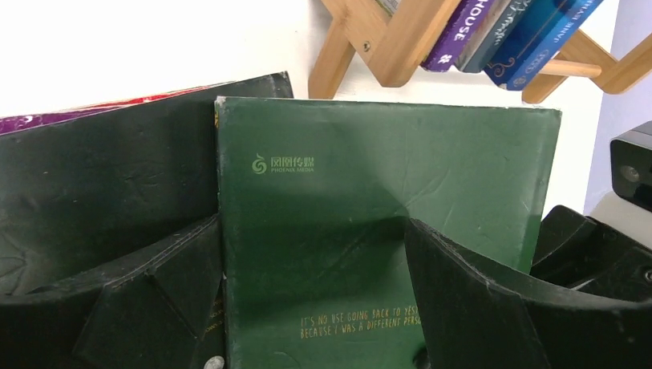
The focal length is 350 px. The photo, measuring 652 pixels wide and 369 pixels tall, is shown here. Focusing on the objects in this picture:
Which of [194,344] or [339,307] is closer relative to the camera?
[194,344]

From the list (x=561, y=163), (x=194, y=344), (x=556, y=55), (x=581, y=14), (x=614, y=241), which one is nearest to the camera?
(x=194, y=344)

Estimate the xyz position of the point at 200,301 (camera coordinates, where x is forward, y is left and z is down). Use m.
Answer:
(0.119, 0.044, 0.040)

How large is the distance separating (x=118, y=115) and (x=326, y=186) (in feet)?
0.26

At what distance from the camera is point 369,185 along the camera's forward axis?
13.8 cm

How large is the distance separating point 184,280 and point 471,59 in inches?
8.98

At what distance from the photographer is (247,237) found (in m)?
0.13

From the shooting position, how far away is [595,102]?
601mm

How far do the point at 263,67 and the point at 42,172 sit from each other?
20.4cm

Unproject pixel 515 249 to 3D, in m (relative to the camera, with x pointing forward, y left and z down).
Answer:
(0.163, -0.089, 0.031)

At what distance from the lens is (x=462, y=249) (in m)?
0.10

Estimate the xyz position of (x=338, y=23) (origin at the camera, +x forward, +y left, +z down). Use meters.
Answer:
(0.262, -0.009, -0.121)

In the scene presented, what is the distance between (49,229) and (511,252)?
0.19 m

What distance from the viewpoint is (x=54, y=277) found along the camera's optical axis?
0.11 meters

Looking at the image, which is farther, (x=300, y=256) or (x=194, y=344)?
(x=300, y=256)

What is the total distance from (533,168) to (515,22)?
4.90 inches

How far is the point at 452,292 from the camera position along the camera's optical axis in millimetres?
92

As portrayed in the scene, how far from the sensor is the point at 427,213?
0.15 m

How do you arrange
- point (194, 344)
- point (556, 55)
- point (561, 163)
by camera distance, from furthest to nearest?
point (561, 163), point (556, 55), point (194, 344)

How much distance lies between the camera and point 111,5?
0.23 metres

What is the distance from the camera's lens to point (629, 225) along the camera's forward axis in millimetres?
187

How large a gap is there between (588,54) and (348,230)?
441 mm

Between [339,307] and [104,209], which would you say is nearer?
[104,209]
